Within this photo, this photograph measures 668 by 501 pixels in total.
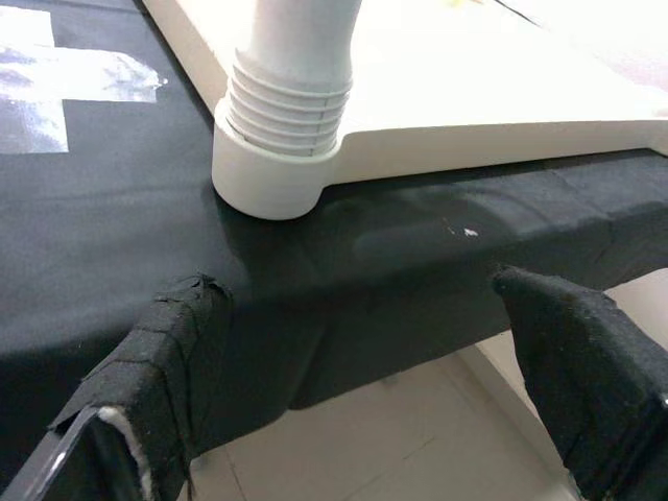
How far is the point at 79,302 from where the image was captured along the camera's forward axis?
0.137 meters

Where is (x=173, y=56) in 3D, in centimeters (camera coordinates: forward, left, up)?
(26.6, 10.3, 12.2)

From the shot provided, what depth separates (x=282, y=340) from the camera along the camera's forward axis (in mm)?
178

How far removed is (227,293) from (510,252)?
19.3 cm

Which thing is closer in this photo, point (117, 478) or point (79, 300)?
point (117, 478)

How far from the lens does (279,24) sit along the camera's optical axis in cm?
13.8

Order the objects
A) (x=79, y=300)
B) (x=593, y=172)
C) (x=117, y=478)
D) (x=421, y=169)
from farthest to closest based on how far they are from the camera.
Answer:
(x=593, y=172) > (x=421, y=169) > (x=79, y=300) > (x=117, y=478)

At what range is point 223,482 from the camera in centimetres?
73.2

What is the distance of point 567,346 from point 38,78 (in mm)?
255

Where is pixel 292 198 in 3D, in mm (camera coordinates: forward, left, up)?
(187, 19, 23)

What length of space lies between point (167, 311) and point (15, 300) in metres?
0.088

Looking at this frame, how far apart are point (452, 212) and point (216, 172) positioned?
13.4cm

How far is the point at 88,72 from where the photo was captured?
22.7 centimetres

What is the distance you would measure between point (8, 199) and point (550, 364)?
0.185m

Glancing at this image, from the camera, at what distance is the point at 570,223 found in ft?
0.908

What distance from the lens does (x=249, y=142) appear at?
16.9 cm

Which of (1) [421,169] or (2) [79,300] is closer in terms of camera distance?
(2) [79,300]

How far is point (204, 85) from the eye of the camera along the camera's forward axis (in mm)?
237

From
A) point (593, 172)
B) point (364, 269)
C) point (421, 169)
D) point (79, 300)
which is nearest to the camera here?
point (79, 300)

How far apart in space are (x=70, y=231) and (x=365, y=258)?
119mm

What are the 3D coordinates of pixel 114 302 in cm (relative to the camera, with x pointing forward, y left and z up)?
(14.1, 7.4, -1.7)

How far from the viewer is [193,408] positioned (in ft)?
0.251

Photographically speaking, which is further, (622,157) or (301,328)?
(622,157)
